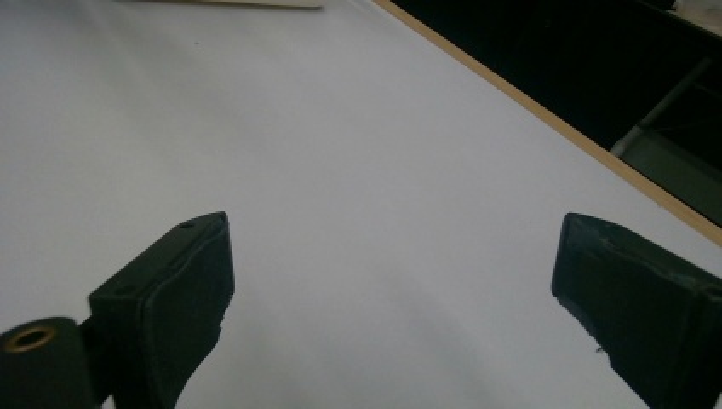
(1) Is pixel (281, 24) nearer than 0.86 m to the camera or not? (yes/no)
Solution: Yes.
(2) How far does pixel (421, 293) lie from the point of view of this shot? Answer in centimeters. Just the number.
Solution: 19.3
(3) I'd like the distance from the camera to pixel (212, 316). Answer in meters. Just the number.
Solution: 0.083
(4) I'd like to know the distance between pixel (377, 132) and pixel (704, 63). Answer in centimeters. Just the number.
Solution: 147.4
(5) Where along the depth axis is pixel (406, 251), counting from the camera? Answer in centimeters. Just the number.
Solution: 21.1
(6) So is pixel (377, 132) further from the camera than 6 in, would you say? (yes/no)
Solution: Yes.
